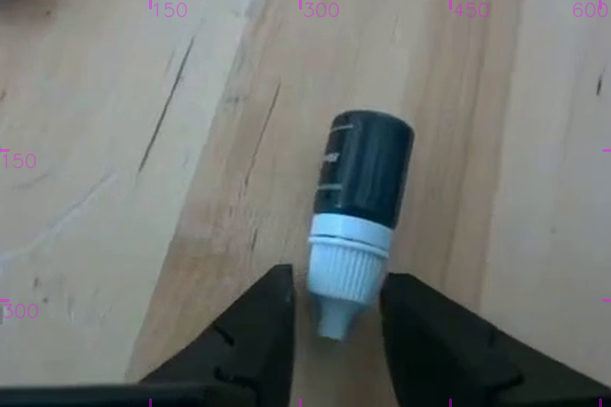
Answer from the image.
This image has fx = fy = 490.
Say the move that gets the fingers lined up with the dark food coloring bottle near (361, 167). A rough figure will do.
The move is 0 cm right and 3 cm up.
